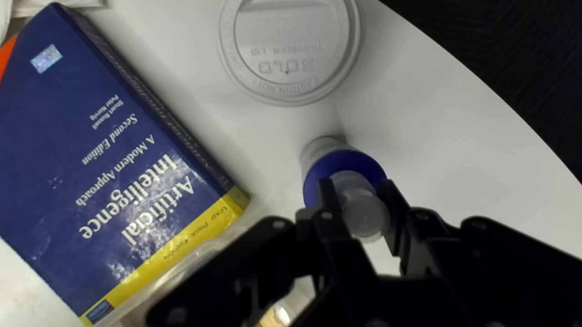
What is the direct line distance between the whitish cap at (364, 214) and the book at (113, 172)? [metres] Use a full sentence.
The real-world distance between the whitish cap at (364, 214) and the book at (113, 172) is approximately 0.236 metres.

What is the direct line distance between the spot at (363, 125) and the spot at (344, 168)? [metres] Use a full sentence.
The real-world distance between the spot at (363, 125) and the spot at (344, 168) is approximately 0.159 metres.

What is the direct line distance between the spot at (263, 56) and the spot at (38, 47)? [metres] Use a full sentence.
The real-world distance between the spot at (263, 56) and the spot at (38, 47) is approximately 0.211 metres.

